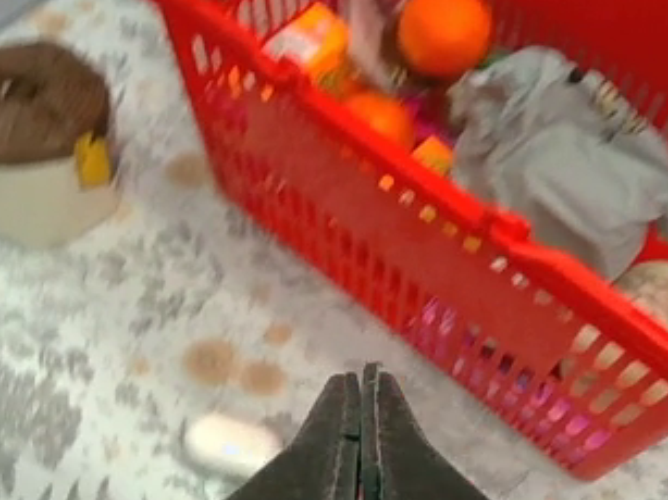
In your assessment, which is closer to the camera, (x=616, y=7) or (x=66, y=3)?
(x=616, y=7)

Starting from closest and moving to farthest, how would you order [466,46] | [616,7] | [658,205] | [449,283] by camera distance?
[449,283] → [658,205] → [616,7] → [466,46]

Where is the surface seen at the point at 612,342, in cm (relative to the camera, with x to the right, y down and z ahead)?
(13.7, 4.6, 41.4)

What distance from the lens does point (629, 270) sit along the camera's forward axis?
1.989 ft

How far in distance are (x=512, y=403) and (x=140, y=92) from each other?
43.8 cm

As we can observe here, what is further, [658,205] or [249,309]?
[249,309]

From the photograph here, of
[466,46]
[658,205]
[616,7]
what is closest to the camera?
[658,205]

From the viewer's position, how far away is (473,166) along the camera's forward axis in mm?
602

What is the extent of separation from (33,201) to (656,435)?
1.499 ft

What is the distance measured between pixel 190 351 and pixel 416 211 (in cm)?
23.9

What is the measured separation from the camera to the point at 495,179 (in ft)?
1.924

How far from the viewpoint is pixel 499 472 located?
23.55 inches

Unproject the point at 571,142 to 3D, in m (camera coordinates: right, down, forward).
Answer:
(0.162, -0.073, 0.579)

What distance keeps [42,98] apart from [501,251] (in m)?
0.354

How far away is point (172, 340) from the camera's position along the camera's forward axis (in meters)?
0.646

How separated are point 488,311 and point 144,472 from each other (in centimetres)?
26.3

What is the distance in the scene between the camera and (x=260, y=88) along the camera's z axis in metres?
0.522

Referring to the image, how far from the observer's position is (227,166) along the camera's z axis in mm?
659

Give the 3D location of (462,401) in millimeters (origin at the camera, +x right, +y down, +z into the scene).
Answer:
(95, 112, 628)

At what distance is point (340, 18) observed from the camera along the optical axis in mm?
701

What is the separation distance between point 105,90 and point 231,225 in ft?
0.479

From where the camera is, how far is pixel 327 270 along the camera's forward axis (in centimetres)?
66.1

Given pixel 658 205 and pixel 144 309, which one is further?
pixel 144 309
